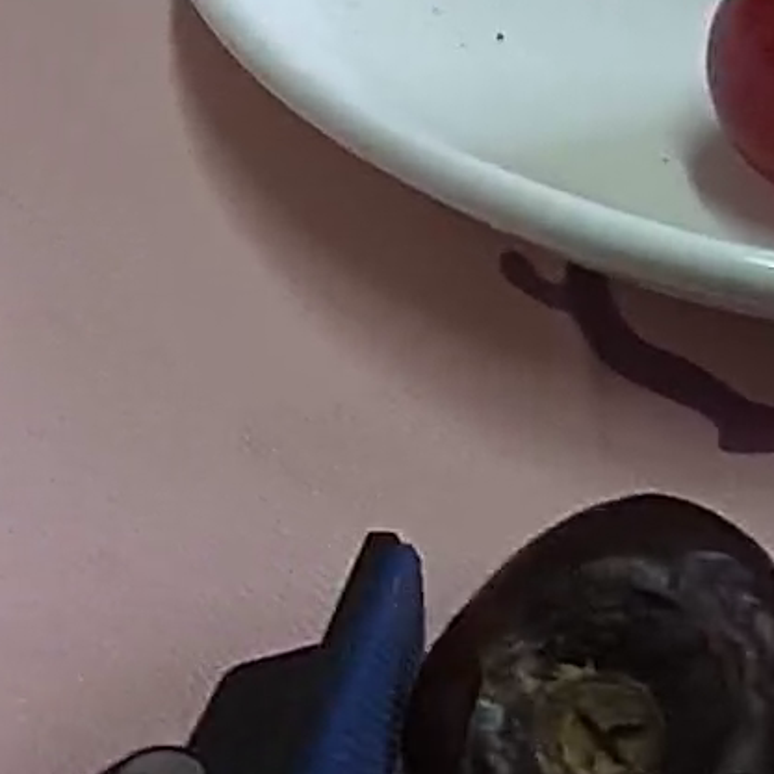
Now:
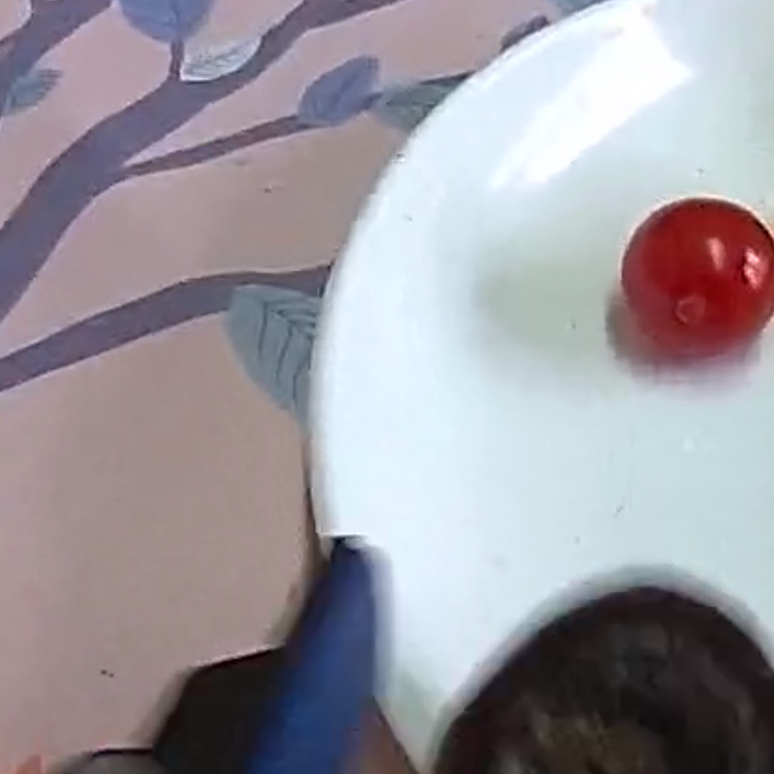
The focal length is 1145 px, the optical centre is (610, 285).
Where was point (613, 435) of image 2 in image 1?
out of view
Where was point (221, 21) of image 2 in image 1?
out of view
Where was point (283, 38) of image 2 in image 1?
out of view
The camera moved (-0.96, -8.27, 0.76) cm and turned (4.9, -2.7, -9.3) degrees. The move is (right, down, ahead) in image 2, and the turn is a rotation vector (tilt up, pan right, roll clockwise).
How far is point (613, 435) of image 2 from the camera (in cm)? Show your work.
Match in image 1: out of view, so can't triangulate
Estimated depth ≈ 20.7 cm
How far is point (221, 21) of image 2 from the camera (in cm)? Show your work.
Match in image 1: out of view, so can't triangulate
Estimated depth ≈ 29.1 cm
